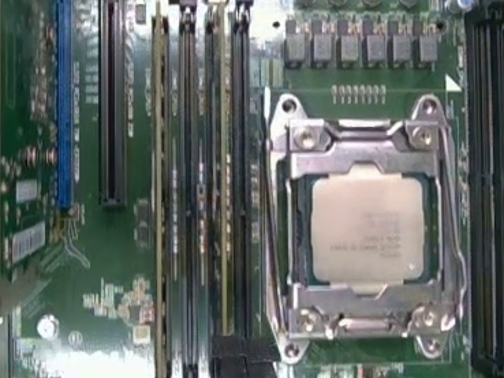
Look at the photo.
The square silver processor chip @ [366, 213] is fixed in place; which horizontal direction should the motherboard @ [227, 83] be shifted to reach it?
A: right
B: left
A
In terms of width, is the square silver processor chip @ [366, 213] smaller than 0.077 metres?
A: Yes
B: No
A
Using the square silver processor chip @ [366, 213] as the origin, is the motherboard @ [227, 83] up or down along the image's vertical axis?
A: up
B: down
A
